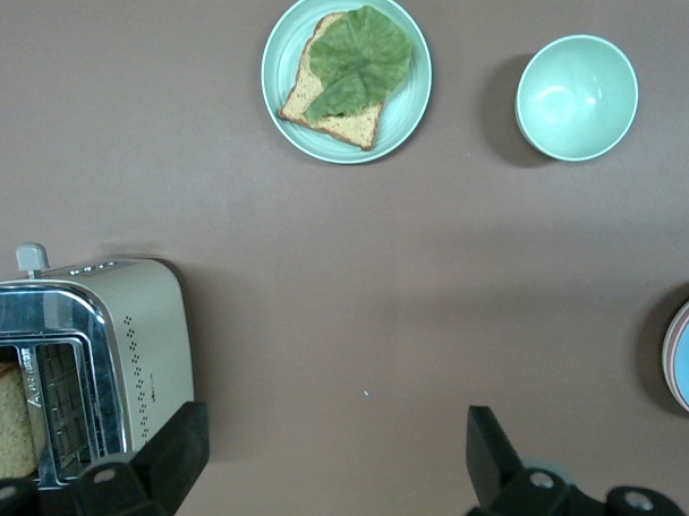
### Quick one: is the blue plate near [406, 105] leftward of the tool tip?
no

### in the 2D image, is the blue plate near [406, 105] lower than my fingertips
no

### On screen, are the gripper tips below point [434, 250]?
yes

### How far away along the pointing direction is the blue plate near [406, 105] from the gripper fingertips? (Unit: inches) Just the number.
15

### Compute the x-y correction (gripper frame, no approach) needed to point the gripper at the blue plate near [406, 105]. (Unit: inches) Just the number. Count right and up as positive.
2, 9

